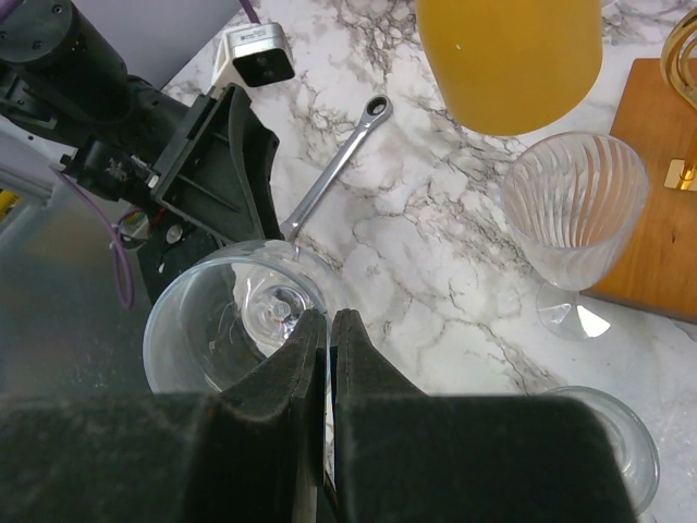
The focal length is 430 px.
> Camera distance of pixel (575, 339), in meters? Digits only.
0.339
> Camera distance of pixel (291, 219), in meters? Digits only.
0.508
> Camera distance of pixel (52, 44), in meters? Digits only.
0.248
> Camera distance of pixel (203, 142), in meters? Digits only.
0.296
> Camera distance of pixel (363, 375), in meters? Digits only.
0.087
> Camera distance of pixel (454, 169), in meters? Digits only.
0.437
